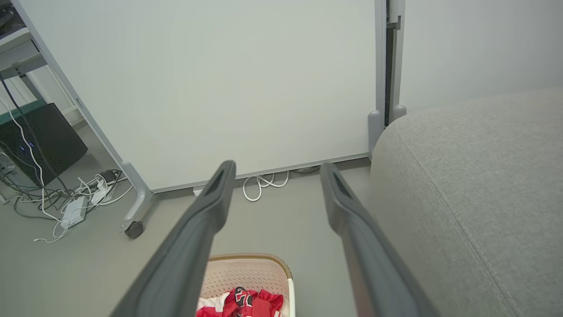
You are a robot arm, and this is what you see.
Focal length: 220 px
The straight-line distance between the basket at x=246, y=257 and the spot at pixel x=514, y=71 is 91.2 cm.
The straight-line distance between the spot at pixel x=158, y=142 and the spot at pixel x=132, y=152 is 12.5 cm.
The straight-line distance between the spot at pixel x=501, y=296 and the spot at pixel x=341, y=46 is 60.3 cm.
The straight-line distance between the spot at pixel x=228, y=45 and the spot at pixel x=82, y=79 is 49.4 cm.
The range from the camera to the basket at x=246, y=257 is 45.9 cm.
